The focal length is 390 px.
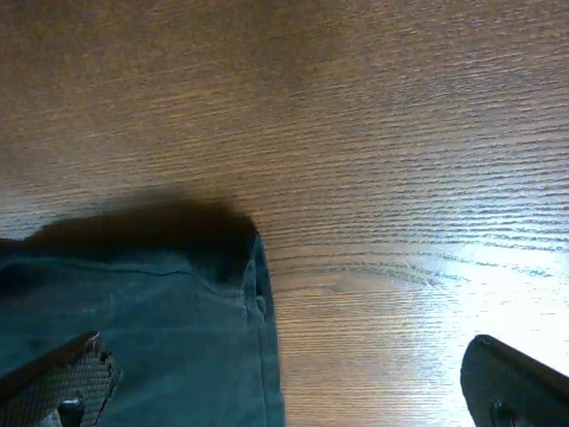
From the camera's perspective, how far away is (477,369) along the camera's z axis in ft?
0.293

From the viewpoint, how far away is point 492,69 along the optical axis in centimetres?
14.2

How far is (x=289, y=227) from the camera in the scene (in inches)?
7.19

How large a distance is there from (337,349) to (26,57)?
20.5 cm

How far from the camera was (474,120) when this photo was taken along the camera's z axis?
0.494 ft

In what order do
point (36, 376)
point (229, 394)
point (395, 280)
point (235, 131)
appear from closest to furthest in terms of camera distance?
point (36, 376) → point (235, 131) → point (395, 280) → point (229, 394)

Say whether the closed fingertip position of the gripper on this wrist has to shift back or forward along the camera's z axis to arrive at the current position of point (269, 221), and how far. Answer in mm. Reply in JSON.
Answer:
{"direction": "forward", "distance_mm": 88}

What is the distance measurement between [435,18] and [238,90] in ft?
0.259

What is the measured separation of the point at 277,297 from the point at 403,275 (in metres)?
0.064

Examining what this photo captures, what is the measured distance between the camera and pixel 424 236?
17.5 centimetres

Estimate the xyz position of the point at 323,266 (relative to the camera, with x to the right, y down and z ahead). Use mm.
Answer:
(19, 26, 189)

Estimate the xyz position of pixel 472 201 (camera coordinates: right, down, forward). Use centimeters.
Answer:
(8.1, -0.5, 16.5)

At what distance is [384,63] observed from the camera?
5.77 inches

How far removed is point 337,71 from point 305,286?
104mm

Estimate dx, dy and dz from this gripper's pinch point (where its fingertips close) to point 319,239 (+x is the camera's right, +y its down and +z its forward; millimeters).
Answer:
(17, -22, 88)

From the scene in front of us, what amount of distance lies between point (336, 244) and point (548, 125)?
0.099m

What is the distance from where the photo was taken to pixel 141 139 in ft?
0.573

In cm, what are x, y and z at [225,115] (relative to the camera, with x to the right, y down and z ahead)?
(-2.5, -4.2, 16.4)

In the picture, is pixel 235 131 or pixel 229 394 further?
pixel 229 394

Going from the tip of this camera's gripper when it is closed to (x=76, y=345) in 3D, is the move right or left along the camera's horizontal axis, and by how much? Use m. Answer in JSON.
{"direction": "left", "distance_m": 0.045}

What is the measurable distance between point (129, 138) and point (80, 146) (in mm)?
27

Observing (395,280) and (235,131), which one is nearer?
(235,131)

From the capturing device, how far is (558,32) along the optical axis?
0.440 feet

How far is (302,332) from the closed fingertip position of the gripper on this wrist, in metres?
0.118

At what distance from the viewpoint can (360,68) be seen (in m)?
0.149

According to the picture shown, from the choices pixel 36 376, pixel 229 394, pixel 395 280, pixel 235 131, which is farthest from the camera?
pixel 229 394

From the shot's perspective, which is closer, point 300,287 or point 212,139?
point 212,139
